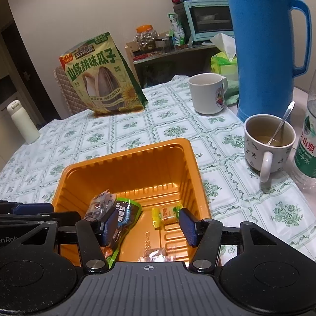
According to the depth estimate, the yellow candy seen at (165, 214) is 239 mm from the camera.
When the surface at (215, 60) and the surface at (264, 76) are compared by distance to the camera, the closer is the surface at (264, 76).
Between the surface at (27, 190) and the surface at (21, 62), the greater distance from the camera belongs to the surface at (21, 62).
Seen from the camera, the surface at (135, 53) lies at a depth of 1077 mm.
